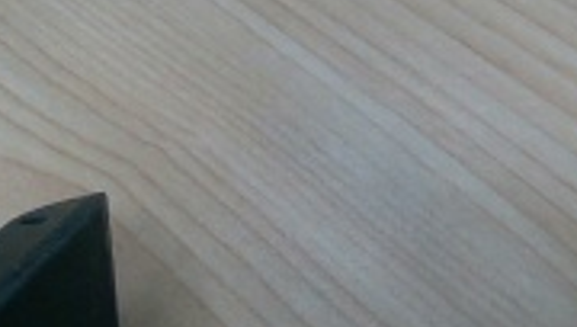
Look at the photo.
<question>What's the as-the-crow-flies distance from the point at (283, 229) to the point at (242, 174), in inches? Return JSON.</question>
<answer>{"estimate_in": 0.5}</answer>
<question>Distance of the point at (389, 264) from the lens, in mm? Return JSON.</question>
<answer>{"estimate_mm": 104}</answer>
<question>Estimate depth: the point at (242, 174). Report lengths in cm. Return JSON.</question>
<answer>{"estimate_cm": 11.3}</answer>
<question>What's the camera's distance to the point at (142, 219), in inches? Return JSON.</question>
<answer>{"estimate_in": 4.3}</answer>
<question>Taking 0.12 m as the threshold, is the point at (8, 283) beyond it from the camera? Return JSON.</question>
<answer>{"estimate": false}</answer>
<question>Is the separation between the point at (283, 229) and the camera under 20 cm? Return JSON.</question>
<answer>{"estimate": true}</answer>
